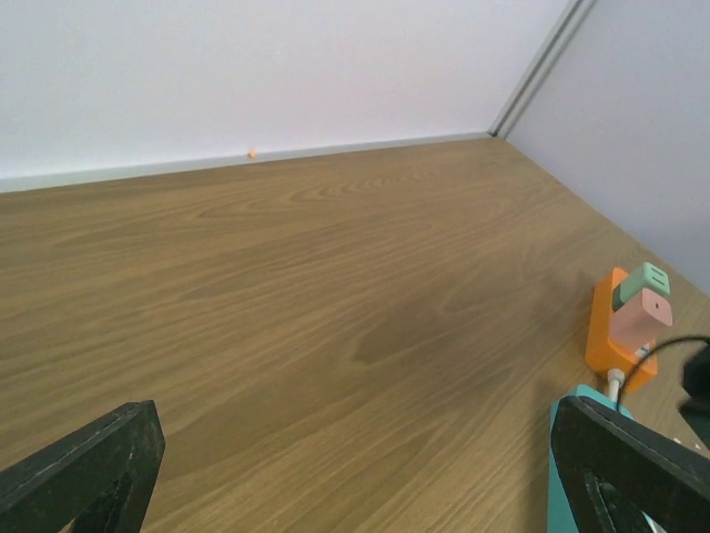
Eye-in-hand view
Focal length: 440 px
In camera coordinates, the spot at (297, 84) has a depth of 44 centimeters.
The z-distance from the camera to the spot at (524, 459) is 30 centimeters.
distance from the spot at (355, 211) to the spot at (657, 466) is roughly 38 centimeters
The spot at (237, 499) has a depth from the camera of 22 centimeters.
